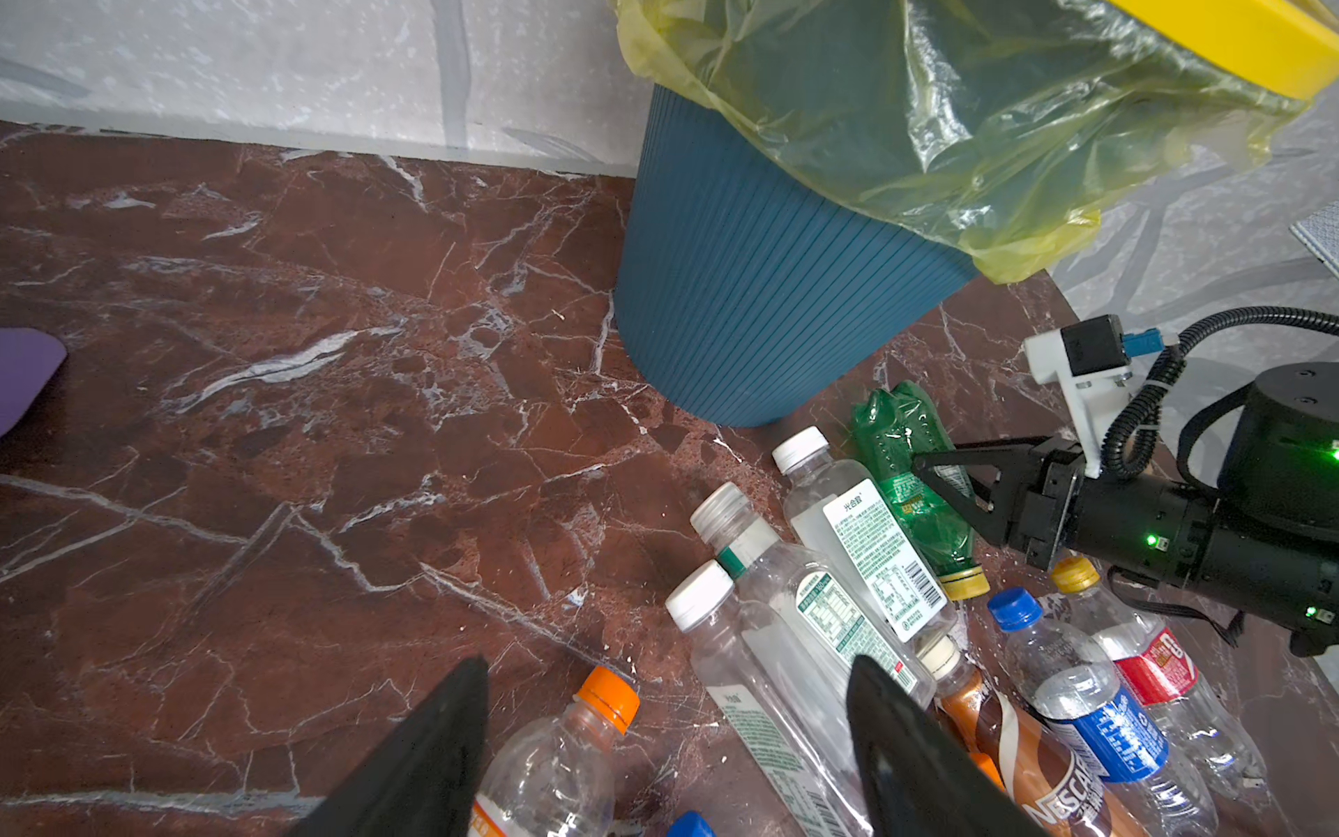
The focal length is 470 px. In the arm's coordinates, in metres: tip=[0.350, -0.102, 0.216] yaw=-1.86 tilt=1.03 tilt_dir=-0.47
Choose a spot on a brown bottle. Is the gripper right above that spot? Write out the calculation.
Brown bottle: pixel (1057, 792)
Where the gripper would land: (553, 708)
Gap right in the image ≈ 0.295 m
Gap up in the image ≈ -0.042 m
Image right, in the arm's axes = (cos(yaw), sin(yaw)) = (cos(-1.86), sin(-1.86)) = (-0.285, -0.958)
Image up, in the arm's axes = (-sin(yaw), cos(yaw)) = (0.958, -0.285)
Move = gap right × image right + gap up × image up = 0.295 × (-0.285, -0.958) + (-0.042) × (0.958, -0.285) = (-0.124, -0.271) m
Goal = tip + move = (0.350, -0.102) + (-0.124, -0.271) = (0.226, -0.373) m
Distance to move = √((-0.124)² + (-0.271)²) = 0.298 m
Lined up (within 0.02 m)? 0.298 ≥ 0.02, so no
